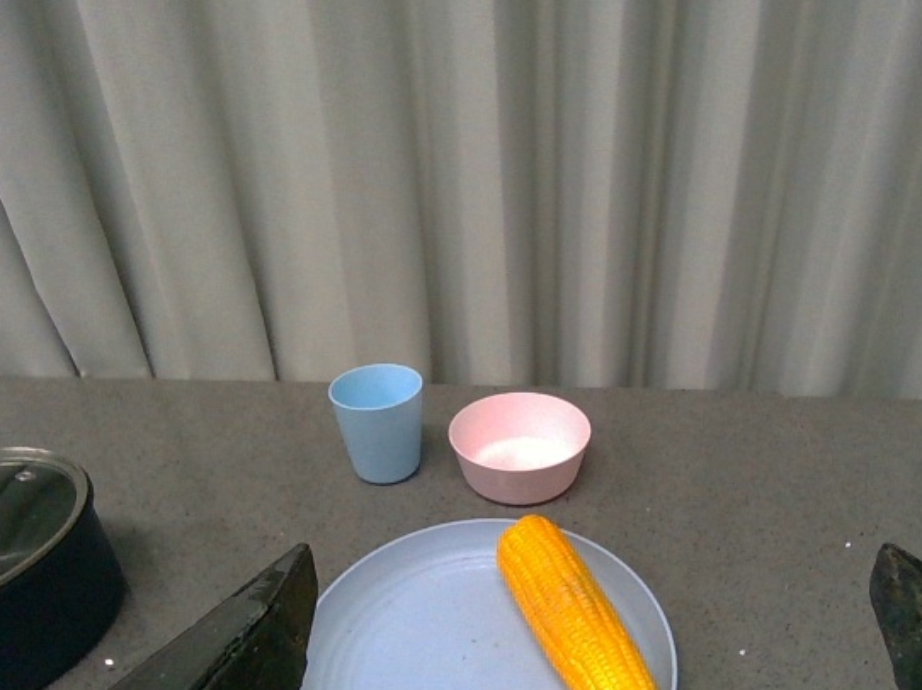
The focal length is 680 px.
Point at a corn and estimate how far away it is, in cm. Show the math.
Position in the image: (582, 634)
Edge pixels: (542, 650), (611, 606)
Apparent span = √((611 − 542)² + (650 − 606)²) = 82 px
Real span ≈ 4.8 cm
Depth = focal length × real span / apparent span = 680 × 4.8 / 82 = 39.8 cm
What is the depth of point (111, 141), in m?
0.633
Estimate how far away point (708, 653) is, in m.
0.425
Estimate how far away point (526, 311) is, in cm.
71.3
